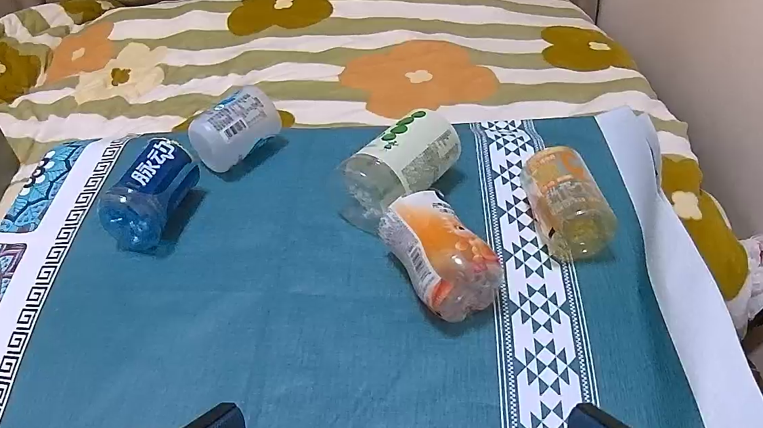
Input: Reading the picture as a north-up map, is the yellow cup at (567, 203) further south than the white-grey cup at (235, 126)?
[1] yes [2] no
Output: 1
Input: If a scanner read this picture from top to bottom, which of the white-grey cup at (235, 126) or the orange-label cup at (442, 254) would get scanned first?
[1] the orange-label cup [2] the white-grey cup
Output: 2
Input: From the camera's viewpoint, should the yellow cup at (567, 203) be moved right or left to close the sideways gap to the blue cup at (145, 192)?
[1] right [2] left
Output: 2
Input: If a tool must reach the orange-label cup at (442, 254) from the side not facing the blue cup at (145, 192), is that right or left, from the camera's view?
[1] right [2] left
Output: 1
